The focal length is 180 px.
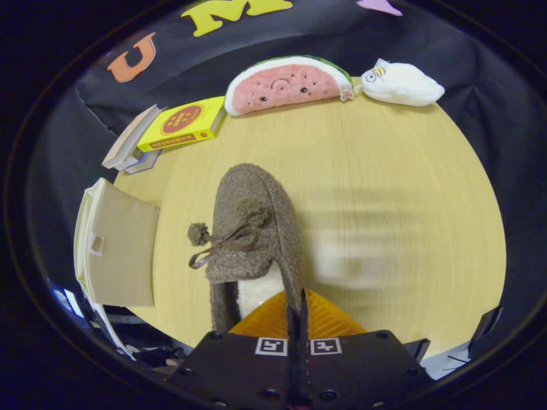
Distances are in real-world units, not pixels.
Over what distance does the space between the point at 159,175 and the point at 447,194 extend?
2.149 ft

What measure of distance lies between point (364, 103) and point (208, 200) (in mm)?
422

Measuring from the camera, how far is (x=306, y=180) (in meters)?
0.291

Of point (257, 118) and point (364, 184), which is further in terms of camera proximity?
point (257, 118)

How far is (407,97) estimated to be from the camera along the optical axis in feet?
0.779

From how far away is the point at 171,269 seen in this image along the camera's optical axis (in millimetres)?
310

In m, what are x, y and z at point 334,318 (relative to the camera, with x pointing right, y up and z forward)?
(0.034, -0.080, 0.087)

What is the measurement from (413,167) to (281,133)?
26.5cm

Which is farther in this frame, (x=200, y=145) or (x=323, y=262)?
(x=200, y=145)

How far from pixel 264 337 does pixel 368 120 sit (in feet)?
1.354

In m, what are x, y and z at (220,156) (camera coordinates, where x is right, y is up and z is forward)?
(-0.119, 0.120, 0.381)

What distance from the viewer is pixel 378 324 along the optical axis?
0.548ft

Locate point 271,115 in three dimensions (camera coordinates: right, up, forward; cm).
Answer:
(-1.3, 24.2, 39.0)

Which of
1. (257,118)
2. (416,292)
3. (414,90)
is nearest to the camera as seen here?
(416,292)

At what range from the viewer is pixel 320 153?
30.3 cm

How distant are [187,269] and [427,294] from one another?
0.403 m

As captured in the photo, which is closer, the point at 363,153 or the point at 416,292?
the point at 416,292

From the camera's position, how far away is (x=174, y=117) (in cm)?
44.0

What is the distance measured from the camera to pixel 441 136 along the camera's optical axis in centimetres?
23.2

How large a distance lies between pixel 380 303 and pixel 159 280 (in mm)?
420

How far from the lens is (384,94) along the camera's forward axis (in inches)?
10.73

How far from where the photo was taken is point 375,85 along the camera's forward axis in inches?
10.42

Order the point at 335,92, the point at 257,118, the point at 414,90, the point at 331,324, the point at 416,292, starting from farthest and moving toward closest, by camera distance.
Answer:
the point at 257,118
the point at 335,92
the point at 414,90
the point at 416,292
the point at 331,324
